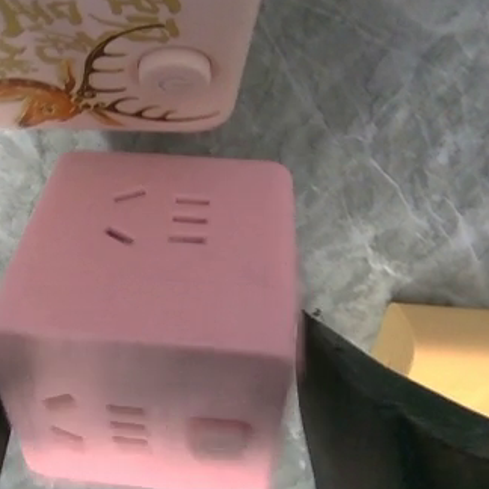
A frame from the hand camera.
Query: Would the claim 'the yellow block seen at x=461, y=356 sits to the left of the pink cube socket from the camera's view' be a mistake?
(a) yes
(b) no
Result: (a)
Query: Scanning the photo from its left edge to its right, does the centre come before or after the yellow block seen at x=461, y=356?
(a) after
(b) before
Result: (b)
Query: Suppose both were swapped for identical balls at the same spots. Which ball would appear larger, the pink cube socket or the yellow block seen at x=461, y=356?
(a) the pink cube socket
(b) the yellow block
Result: (a)
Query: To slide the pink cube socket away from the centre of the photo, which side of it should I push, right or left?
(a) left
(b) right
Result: (b)
